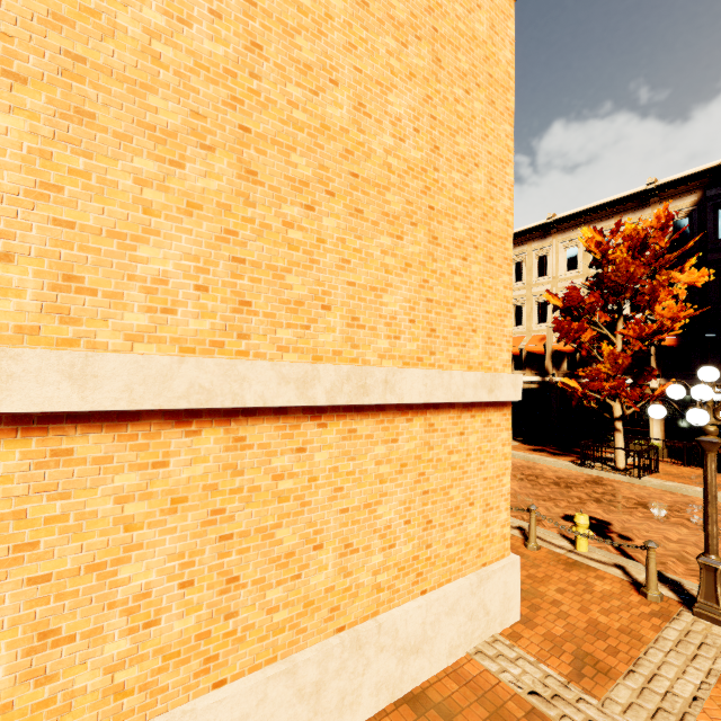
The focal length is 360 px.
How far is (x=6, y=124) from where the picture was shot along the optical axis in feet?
7.38

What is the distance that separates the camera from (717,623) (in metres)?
5.14

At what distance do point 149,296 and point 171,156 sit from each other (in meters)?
1.12

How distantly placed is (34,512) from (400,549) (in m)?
3.29

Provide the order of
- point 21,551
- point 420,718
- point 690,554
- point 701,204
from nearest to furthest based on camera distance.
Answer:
point 21,551, point 420,718, point 690,554, point 701,204

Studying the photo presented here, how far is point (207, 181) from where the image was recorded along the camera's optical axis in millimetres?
2939

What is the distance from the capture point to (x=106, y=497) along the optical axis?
8.22ft

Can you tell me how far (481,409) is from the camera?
16.3 ft

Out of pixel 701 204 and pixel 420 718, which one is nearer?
pixel 420 718

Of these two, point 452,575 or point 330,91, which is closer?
point 330,91

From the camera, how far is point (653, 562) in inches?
227

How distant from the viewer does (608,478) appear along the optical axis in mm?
13617

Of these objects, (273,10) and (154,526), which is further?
(273,10)

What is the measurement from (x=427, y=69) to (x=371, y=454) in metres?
4.71

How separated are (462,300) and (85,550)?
4.48m

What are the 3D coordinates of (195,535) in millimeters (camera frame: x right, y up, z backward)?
(-1295, -1374, -2828)

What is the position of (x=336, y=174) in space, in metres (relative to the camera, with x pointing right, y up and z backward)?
(-0.25, 1.89, -3.66)

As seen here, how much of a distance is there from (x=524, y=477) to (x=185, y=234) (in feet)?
46.0

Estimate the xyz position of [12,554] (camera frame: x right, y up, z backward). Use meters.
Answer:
(-2.15, -1.20, -2.23)

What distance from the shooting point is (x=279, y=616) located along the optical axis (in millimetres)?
3215

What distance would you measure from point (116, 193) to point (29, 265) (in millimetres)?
746

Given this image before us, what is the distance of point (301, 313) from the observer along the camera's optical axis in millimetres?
3400

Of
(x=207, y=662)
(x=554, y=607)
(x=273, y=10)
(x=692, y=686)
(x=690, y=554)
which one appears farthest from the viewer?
(x=690, y=554)
